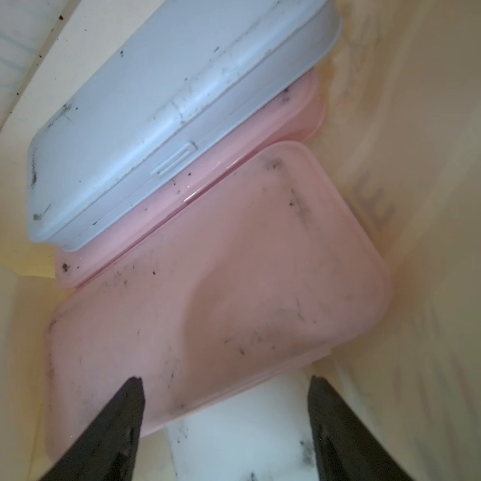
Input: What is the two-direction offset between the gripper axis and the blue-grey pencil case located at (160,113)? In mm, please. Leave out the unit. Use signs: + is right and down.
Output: [-31, -80]
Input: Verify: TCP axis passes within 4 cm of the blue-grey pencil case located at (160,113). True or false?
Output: False.
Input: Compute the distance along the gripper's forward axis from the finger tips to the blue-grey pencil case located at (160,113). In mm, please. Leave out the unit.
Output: 73
